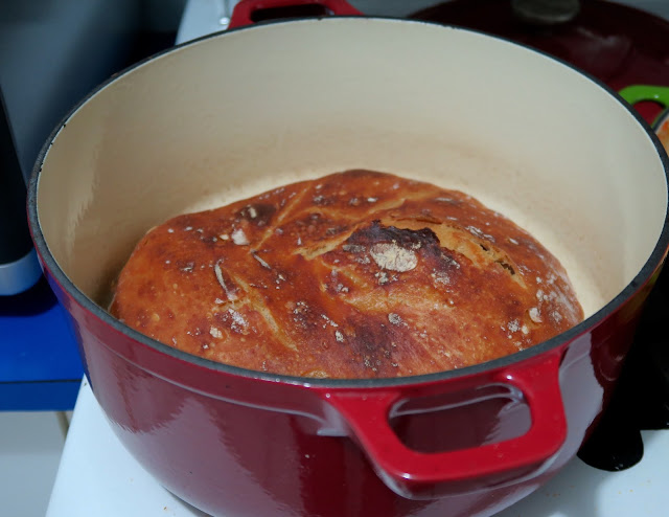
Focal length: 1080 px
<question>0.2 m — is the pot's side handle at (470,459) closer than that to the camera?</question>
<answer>nope</answer>
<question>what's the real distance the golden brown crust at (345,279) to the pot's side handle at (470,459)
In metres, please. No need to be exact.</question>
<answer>Around 0.17 m, point to point.</answer>
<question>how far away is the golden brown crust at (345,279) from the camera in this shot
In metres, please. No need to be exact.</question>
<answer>Around 0.54 m.</answer>
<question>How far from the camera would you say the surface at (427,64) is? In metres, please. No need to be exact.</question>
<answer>The depth is 0.64 m.</answer>
